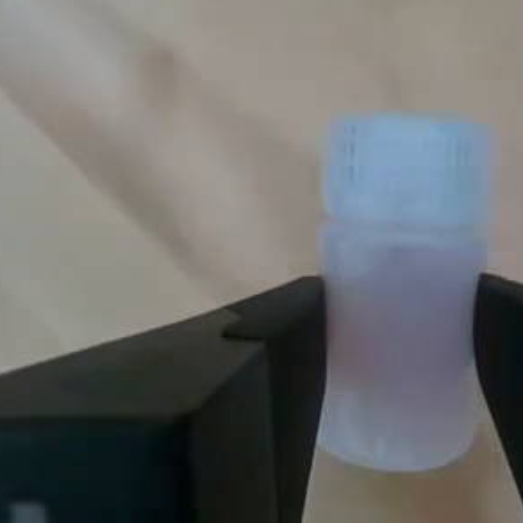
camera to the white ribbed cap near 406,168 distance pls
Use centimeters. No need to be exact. approx. 9 centimeters
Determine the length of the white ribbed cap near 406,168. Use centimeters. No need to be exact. approx. 3 centimeters
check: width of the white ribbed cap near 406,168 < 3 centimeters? yes
